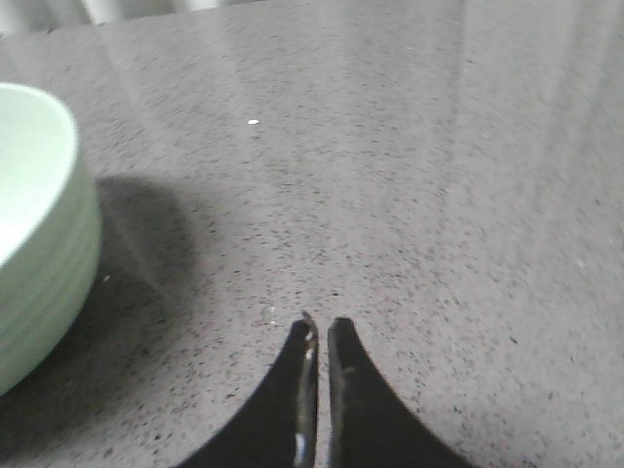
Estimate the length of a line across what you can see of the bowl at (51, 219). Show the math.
True size ~ 12.5 cm
Edges: (50, 95), (50, 351)
Size in pixels = 351 - 95 = 256 px
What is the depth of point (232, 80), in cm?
43.7
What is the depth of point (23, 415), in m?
0.23
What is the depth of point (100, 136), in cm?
39.6
